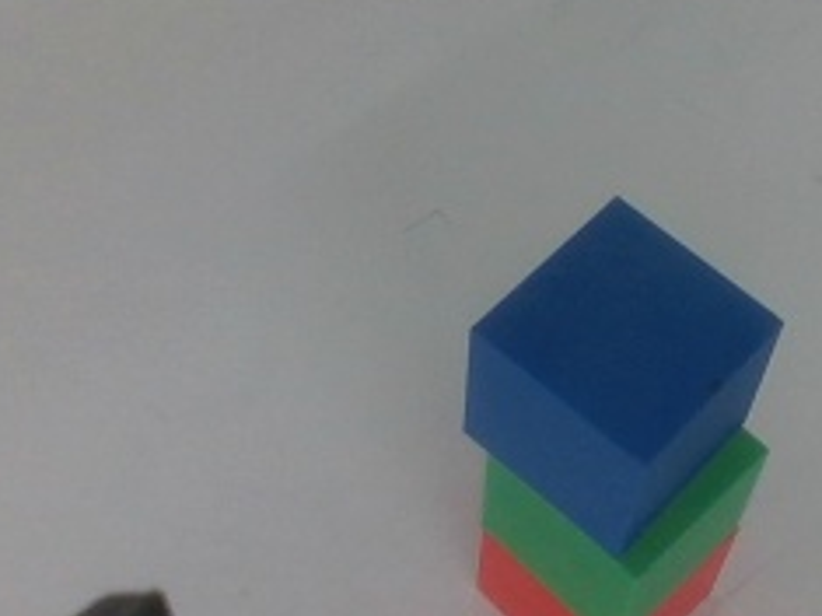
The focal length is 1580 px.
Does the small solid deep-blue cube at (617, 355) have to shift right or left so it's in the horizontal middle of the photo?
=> left
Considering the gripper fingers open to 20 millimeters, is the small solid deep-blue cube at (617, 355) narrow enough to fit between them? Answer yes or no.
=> no
